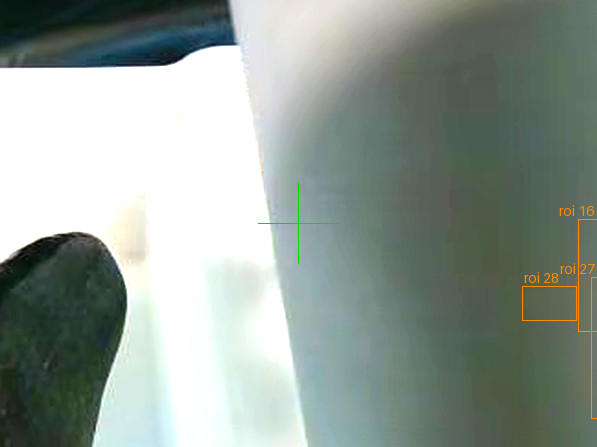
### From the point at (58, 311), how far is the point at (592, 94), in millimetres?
56 millimetres

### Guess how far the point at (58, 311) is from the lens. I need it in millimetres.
76 millimetres

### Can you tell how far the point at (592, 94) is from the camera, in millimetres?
69 millimetres

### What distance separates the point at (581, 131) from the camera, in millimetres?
71 millimetres

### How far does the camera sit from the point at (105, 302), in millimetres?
83 millimetres

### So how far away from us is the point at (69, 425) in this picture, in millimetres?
77 millimetres

